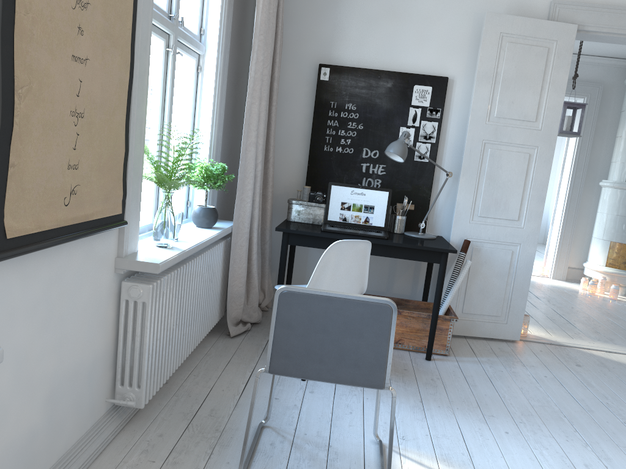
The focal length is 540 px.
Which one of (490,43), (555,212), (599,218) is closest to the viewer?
(490,43)

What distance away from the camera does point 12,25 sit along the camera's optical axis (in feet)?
4.34

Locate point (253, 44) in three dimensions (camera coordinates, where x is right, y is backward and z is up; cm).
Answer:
(-35, -318, 117)

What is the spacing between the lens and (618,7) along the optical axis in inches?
149

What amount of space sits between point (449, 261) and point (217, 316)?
1.74 meters

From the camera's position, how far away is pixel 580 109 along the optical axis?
17.1 ft

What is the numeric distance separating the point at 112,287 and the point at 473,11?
3201 mm

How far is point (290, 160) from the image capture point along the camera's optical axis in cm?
418

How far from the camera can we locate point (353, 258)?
297 centimetres

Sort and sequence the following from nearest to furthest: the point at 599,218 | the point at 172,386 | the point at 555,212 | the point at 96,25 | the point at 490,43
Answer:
1. the point at 96,25
2. the point at 172,386
3. the point at 490,43
4. the point at 599,218
5. the point at 555,212

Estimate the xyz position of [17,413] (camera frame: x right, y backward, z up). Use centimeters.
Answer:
(-88, -162, -51)

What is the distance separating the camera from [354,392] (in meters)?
2.95

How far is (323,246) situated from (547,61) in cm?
208

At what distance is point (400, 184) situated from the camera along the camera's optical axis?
4.07 meters

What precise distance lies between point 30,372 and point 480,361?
2.87 metres

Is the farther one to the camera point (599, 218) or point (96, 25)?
point (599, 218)

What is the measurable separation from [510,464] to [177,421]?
1.49 meters

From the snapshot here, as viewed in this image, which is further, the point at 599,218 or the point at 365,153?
the point at 599,218

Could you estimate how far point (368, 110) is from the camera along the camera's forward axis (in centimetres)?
401

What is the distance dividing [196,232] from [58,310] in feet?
4.13

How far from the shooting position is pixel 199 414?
2519 mm

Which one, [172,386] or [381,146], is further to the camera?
[381,146]

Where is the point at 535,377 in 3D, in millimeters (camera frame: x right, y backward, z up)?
(1434, -3487, -858)
